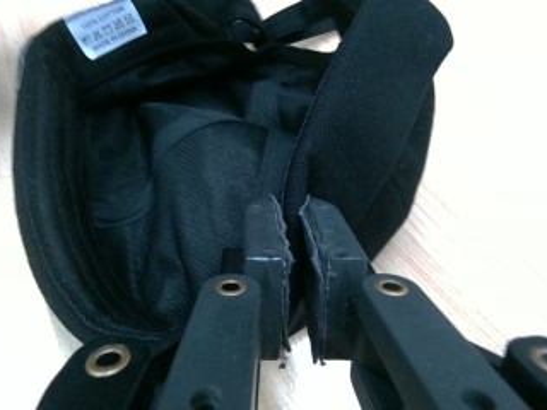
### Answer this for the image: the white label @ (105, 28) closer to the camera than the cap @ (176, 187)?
no

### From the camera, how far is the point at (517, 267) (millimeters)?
162 mm

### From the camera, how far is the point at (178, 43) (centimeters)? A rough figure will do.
18 cm

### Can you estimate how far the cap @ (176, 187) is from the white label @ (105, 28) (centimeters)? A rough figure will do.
9 cm

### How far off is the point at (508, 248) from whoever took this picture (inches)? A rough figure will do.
7 in

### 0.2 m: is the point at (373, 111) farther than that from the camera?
no

